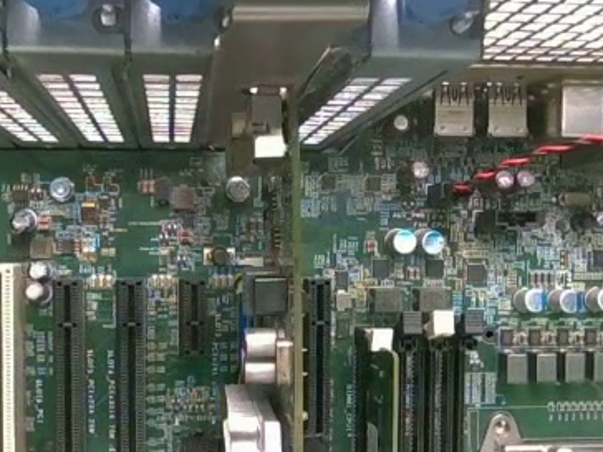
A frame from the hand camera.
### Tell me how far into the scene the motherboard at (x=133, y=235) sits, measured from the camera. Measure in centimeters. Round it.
Its depth is about 21 centimeters.

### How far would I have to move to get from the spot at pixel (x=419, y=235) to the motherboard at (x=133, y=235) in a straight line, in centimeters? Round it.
The distance is about 10 centimeters.

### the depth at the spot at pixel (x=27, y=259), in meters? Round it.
The spot at pixel (x=27, y=259) sits about 0.21 meters away.

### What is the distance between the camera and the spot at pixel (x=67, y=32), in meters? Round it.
Maybe 0.11 meters.

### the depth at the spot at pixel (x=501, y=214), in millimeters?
About 224 millimeters from the camera.

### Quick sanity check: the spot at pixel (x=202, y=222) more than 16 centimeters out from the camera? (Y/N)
Y

